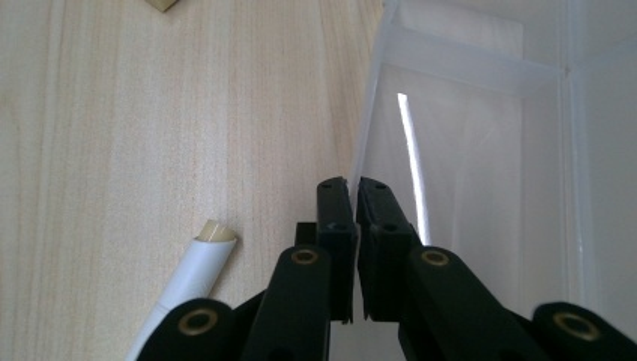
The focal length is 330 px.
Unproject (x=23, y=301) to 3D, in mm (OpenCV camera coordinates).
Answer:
(-92, 38, 101)

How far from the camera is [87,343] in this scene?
0.100 meters

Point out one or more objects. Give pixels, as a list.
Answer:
- clear box [481,151]

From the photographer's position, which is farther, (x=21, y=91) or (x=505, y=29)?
(x=505, y=29)

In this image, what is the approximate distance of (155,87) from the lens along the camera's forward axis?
0.412 feet

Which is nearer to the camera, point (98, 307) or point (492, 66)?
point (98, 307)

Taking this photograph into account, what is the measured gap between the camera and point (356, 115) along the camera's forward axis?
0.426 feet

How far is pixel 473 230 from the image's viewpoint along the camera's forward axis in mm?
122

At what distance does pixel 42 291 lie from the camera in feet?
0.337

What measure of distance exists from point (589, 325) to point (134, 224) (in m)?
0.121

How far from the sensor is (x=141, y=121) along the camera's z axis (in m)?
0.121

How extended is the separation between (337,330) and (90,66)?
0.131 meters

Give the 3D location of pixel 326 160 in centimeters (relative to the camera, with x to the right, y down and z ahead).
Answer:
(0.3, -0.8, 12.4)

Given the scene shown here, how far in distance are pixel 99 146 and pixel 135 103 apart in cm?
2.1

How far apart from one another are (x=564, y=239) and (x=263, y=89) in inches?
4.48

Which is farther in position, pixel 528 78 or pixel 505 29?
pixel 505 29

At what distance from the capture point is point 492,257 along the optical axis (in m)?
0.119

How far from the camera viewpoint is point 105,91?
0.404ft
